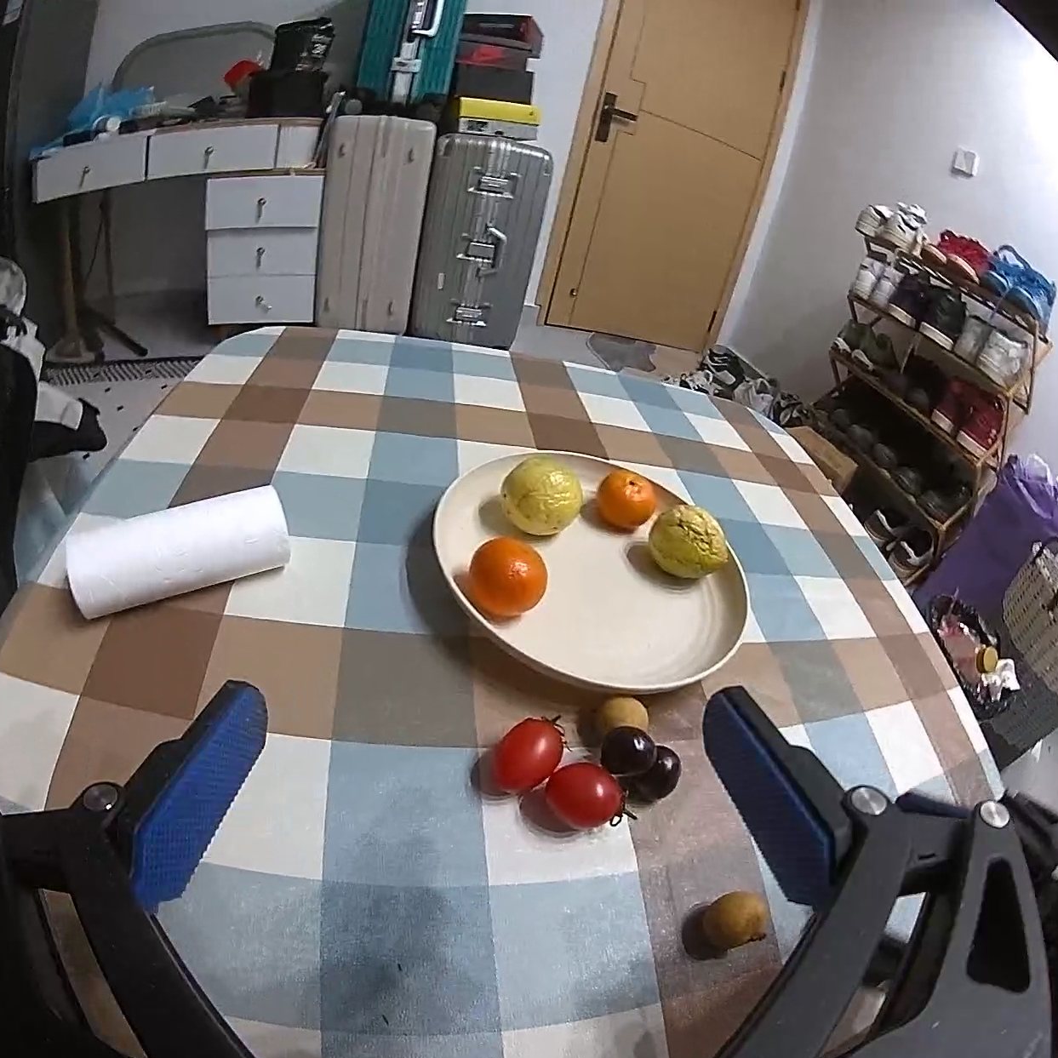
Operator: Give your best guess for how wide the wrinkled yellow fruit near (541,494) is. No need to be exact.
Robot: 5 cm.
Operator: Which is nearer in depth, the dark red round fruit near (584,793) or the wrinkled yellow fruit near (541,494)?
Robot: The dark red round fruit.
